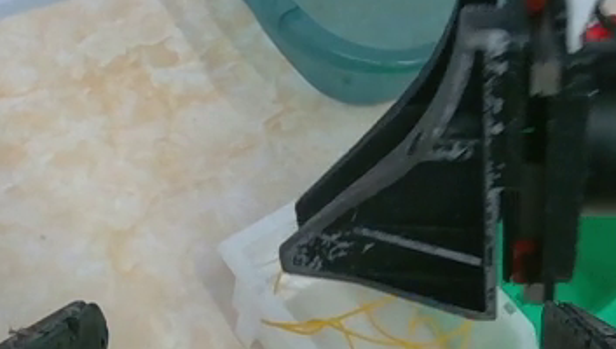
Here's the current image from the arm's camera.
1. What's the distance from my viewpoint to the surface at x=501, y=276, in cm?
24.7
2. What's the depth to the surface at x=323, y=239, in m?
0.264
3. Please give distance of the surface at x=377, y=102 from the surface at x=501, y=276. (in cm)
34.4
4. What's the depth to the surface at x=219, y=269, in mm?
495
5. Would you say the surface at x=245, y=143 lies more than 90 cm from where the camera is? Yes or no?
no
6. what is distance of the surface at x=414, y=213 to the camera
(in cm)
24.5
